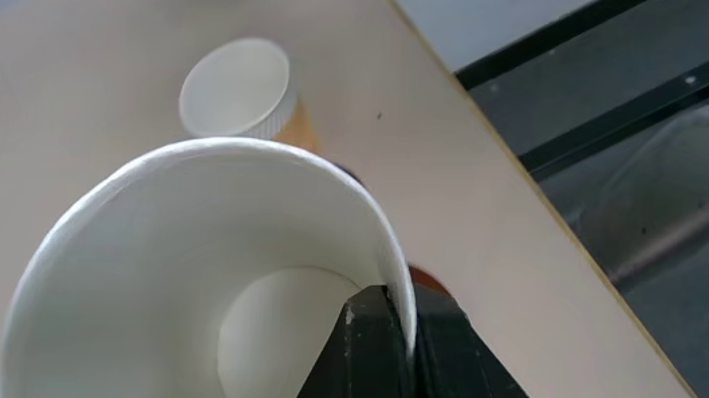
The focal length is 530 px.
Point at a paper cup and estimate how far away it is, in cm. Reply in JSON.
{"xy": [240, 93], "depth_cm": 30.4}
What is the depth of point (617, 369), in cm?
26.7
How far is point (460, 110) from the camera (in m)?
0.350
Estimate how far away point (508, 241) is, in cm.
30.7
